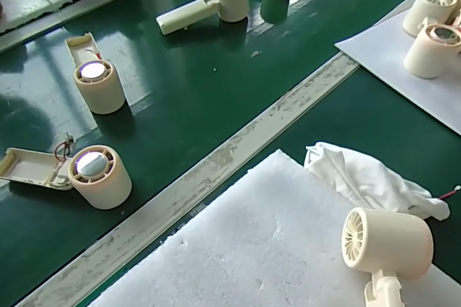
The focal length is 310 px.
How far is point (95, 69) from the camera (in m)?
0.432
